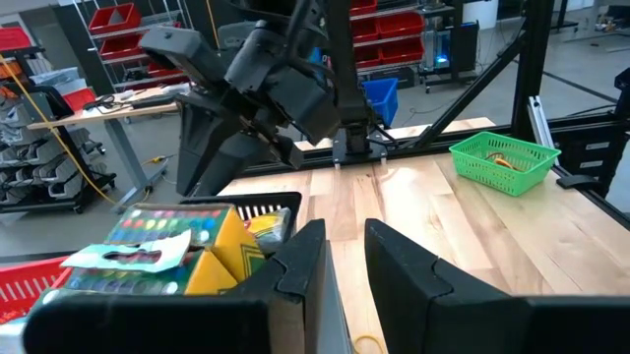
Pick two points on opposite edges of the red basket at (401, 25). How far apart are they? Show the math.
True span ≈ 50.8 cm
Opposite edges: (378, 28), (423, 22)
Apparent span = √((423 − 378)² + (28 − 22)²) = 45 px
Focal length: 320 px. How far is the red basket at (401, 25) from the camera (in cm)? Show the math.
Depth = focal length × true span / apparent span = 320 × 50.8 / 45 = 361.2 cm
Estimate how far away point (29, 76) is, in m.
2.086
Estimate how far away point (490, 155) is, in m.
0.657
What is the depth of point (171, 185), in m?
2.712
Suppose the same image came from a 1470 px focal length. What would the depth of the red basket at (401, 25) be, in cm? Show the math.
Depth = focal length × true span / apparent span = 1470 × 50.8 / 45 = 1659.5 cm
